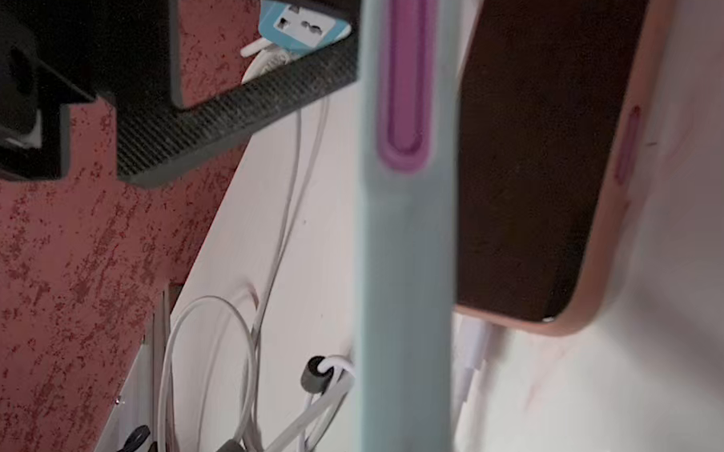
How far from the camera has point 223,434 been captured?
0.342m

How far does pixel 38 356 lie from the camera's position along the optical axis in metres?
0.617

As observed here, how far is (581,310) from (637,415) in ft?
0.093

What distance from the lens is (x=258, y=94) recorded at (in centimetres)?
13.3

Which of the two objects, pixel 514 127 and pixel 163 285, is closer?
pixel 514 127

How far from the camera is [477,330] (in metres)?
0.179

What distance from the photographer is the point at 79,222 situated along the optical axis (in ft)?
1.865

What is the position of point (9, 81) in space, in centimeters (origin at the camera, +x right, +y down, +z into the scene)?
(-6.1, -2.3, 9.8)

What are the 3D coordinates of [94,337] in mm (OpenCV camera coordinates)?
(-309, 122, 629)

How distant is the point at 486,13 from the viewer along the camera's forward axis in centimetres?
21.3

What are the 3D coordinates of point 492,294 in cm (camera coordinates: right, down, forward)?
(4.1, 2.0, 16.5)

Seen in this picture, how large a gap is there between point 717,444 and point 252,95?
127 millimetres

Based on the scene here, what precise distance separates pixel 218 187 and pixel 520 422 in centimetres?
49.5

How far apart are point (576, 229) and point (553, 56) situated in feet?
0.194

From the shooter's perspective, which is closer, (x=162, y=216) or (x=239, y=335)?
(x=239, y=335)

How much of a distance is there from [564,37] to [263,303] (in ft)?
0.786

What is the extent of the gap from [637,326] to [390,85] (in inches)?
4.26

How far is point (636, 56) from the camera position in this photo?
150 millimetres

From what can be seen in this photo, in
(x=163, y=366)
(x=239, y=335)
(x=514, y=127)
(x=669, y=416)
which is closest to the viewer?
(x=669, y=416)

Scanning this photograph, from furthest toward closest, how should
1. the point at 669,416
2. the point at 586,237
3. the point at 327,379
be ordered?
the point at 327,379, the point at 586,237, the point at 669,416

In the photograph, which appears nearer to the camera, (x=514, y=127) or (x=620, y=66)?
(x=620, y=66)

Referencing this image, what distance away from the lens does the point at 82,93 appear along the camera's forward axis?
0.138 meters

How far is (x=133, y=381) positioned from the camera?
0.606m
